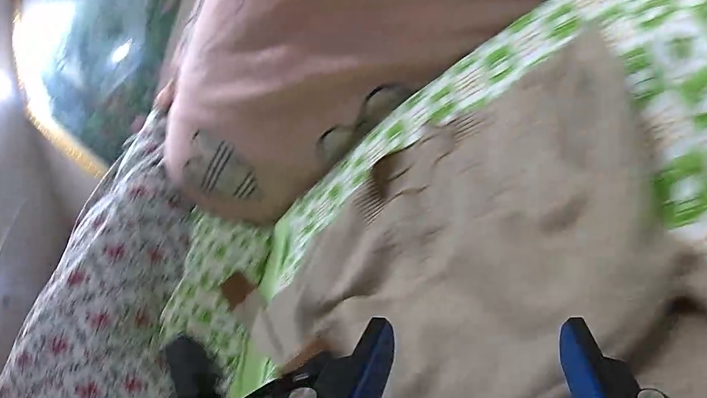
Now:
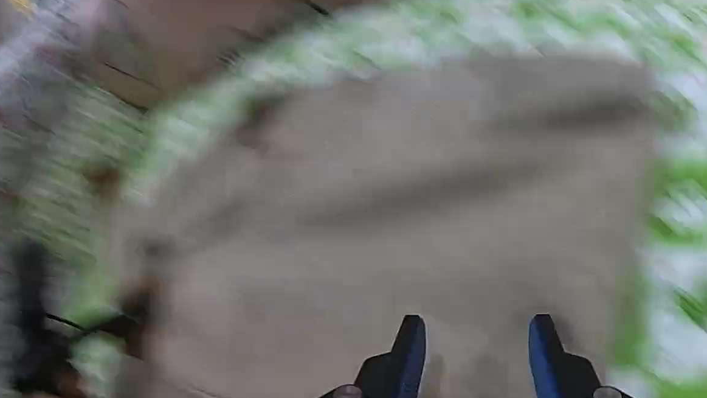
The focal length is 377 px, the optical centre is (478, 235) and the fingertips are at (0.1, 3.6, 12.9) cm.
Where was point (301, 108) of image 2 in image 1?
[416, 155]
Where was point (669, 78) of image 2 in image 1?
[666, 29]
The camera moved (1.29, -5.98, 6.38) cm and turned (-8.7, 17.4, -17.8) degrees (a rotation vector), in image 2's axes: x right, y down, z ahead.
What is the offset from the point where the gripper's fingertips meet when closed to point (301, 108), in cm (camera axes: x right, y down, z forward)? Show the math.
In image 1: (416, 155)
Lens distortion: too large to triangulate
Depth ≈ 25.5 cm
Right of the camera ≈ -13.6 cm
Down from the camera ≈ -9.8 cm
Offset = (right, down, depth) - fingertips = (-13.6, -9.8, 25.5) - (0.1, 3.6, 12.9) = (-13.7, -13.4, 12.6) cm
Between the fingers? no
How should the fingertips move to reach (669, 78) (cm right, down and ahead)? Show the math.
In image 1: (666, 29)
Lens distortion: too large to triangulate
Depth ≈ 16.2 cm
Right of the camera ≈ 9.7 cm
Down from the camera ≈ -8.0 cm
Offset = (right, down, depth) - fingertips = (9.7, -8.0, 16.2) - (0.1, 3.6, 12.9) = (9.6, -11.6, 3.3) cm
Between the fingers? no
